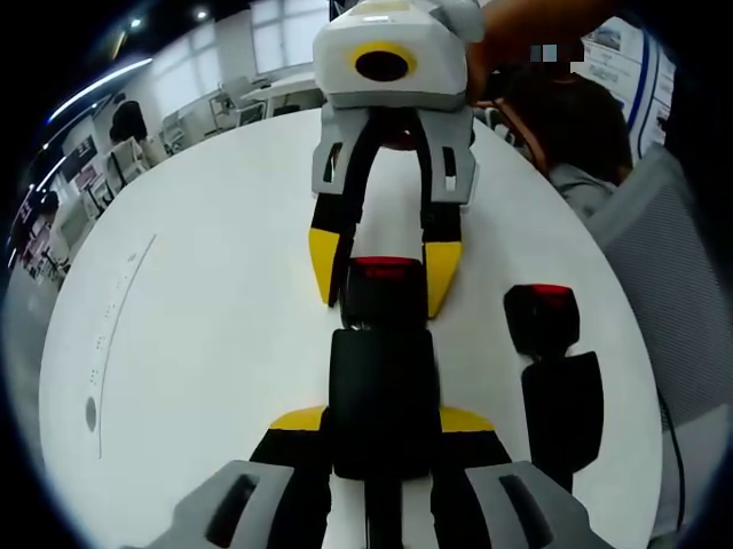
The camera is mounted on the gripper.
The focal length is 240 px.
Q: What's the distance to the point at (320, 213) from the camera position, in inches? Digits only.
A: 5.5
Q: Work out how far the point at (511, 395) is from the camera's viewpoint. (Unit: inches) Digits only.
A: 4.8
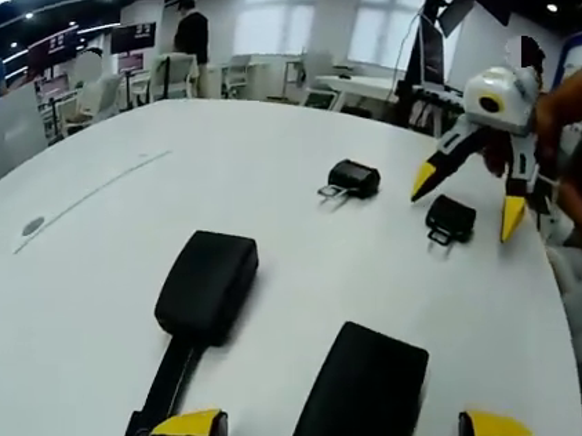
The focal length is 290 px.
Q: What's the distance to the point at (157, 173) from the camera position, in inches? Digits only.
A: 14.6
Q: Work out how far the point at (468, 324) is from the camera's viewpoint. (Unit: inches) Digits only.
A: 6.7
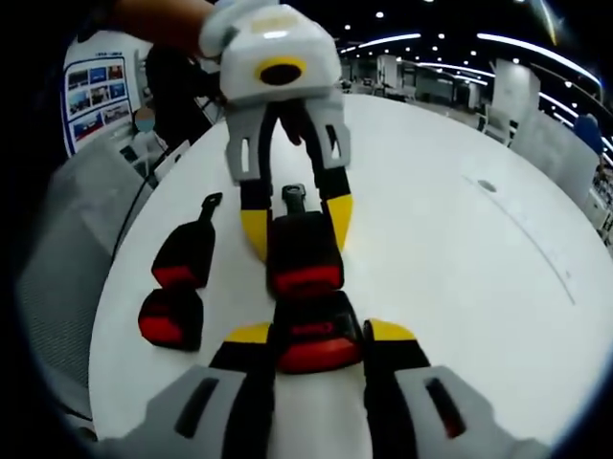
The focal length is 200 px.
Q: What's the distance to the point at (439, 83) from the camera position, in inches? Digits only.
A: 139.4
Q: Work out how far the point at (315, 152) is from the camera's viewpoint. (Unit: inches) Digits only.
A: 5.7
